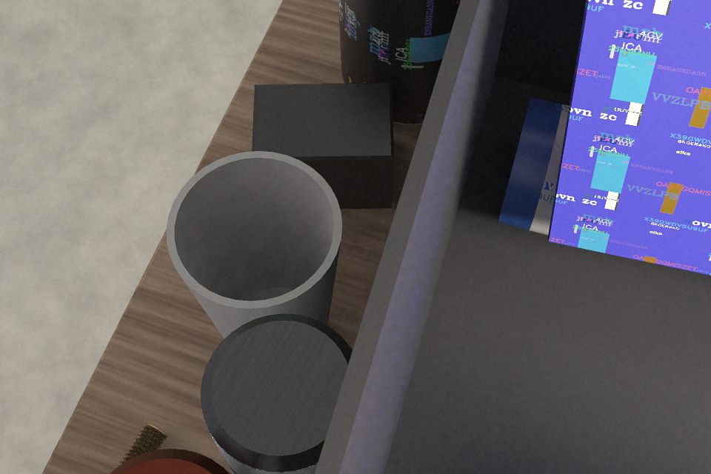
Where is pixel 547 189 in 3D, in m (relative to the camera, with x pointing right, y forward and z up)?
(0.085, 0.439, 0.021)

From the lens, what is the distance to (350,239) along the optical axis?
48.8cm

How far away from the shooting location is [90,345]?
1.308 meters

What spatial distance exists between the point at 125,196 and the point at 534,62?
99.2cm

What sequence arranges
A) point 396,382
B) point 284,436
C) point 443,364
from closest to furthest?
point 284,436, point 396,382, point 443,364

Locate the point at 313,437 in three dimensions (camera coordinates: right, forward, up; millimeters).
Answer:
(-13, 309, -63)

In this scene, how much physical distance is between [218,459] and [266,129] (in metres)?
0.151

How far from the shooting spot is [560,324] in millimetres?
465

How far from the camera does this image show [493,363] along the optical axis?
45.6cm

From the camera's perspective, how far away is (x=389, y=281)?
239 mm

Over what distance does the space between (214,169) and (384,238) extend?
0.131 meters

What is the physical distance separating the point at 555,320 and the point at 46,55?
1235 mm

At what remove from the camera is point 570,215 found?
1.284 feet

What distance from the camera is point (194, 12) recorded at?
5.076 ft

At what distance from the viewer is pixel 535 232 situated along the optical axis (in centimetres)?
48.6

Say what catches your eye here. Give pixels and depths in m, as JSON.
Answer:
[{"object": "can", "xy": [274, 393], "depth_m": 0.316}]

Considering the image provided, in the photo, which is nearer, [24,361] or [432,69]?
[432,69]

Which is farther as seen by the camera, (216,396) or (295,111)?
(295,111)
